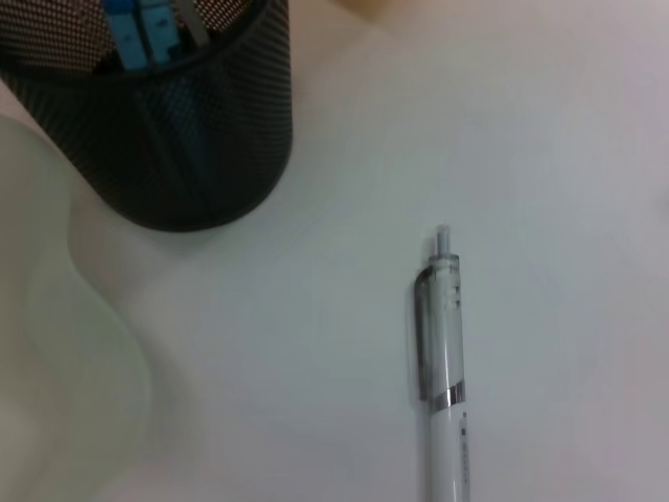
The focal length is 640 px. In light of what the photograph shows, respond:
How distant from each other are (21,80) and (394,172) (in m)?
0.140

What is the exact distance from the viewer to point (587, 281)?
9.27 inches

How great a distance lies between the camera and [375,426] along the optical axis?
21.8 centimetres

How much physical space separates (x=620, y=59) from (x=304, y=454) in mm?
200

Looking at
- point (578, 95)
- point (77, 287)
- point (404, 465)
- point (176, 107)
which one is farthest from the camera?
point (578, 95)

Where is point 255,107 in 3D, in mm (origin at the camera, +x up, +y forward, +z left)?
(42, 182, 21)

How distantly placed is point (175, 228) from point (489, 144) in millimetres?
125

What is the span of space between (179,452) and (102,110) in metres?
0.119

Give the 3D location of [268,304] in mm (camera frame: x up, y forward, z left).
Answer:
(-18, 229, 22)

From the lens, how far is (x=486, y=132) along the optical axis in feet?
0.824

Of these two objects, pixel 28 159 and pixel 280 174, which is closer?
pixel 28 159

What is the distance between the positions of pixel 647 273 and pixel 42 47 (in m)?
0.218

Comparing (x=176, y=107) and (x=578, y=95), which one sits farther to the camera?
(x=578, y=95)

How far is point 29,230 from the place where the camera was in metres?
0.198

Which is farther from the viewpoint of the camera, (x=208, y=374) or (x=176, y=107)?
(x=208, y=374)

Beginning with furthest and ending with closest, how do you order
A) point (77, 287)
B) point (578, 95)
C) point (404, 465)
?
point (578, 95)
point (404, 465)
point (77, 287)

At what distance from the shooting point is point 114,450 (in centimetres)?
19.2

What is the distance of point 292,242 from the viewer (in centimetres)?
23.6

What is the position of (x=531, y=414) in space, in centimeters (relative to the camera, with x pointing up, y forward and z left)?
(-5.5, 22.1, -7.0)

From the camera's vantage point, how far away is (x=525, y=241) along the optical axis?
9.41 inches

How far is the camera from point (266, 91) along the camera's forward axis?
0.182 meters

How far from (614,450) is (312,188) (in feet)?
0.460

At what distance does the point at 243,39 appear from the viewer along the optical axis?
0.147 meters
